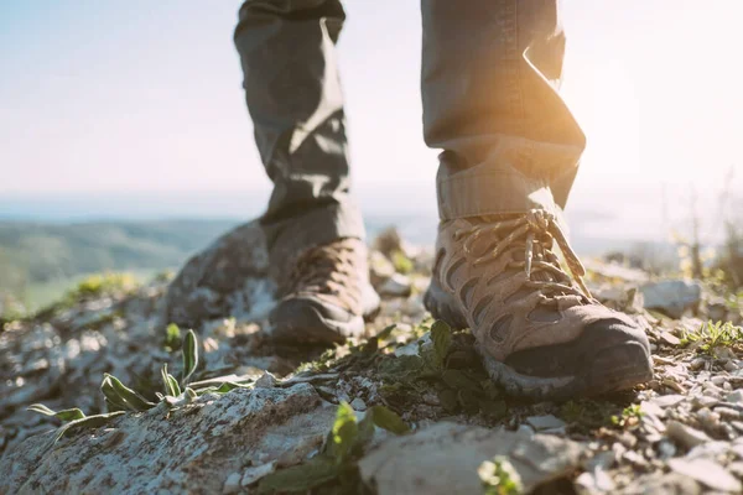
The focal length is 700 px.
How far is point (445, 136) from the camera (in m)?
0.815
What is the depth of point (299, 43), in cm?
109.8
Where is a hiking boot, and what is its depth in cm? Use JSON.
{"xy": [531, 309], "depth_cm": 69.0}
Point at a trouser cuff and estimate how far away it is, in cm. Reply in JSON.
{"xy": [492, 193], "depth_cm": 76.7}
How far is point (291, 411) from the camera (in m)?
0.708
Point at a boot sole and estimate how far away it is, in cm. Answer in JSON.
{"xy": [557, 387], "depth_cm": 64.6}
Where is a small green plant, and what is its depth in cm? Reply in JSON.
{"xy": [138, 400], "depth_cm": 77.5}
